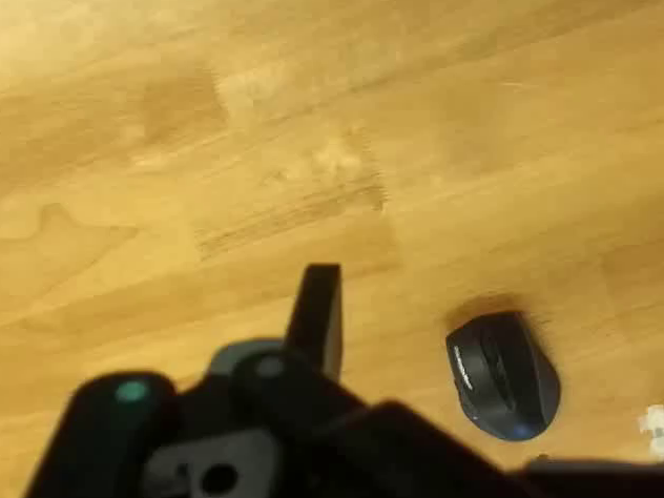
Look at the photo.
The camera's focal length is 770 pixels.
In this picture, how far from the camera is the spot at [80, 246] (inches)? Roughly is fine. Around 22 inches.
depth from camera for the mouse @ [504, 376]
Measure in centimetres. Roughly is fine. It's 52 centimetres away.
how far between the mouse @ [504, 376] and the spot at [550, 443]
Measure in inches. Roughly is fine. roughly 4 inches
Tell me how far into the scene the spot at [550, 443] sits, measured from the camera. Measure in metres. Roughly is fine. About 0.57 metres from the camera.
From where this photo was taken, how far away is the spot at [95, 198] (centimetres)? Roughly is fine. 54 centimetres, roughly.
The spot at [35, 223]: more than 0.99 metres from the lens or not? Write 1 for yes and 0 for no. 0
